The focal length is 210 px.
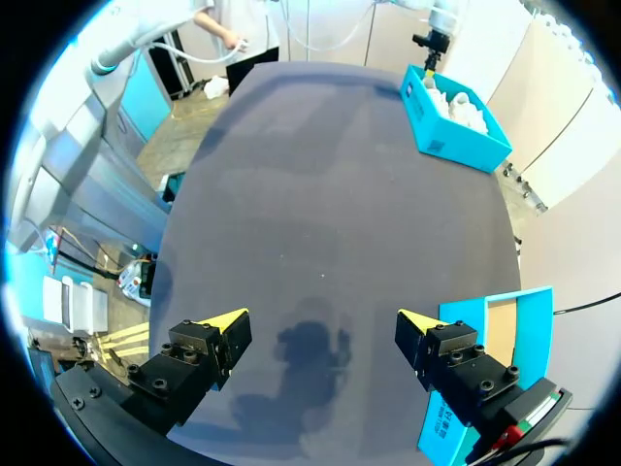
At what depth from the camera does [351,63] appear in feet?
2.296

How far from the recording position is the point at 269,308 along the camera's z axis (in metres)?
0.356

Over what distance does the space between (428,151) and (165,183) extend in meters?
1.312

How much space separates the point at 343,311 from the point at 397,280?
0.399 ft

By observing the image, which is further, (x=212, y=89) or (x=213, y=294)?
(x=212, y=89)

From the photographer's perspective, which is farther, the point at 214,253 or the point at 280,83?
the point at 280,83

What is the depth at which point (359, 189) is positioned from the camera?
446mm

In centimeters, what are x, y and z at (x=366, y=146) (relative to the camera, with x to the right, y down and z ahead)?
(11.2, -24.5, 49.4)

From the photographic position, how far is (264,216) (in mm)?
416

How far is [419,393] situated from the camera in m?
0.300

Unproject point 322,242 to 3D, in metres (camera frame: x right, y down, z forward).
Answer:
(-0.003, 0.006, 0.402)

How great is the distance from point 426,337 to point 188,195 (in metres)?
0.548

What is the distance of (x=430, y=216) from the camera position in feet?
1.418

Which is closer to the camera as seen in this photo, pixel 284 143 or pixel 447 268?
pixel 447 268

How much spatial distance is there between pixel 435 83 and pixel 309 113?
1.737 feet

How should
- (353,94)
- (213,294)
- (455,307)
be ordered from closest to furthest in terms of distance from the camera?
(455,307) < (213,294) < (353,94)

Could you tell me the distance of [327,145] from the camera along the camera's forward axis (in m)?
0.489

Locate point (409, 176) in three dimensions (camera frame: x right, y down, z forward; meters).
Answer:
(0.217, -0.158, 0.467)

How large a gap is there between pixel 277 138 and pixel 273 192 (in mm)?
178

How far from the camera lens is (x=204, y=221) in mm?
408

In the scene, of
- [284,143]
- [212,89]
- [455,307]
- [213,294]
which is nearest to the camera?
[455,307]

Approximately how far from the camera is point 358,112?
0.546 metres

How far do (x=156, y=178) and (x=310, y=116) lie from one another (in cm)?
172.4
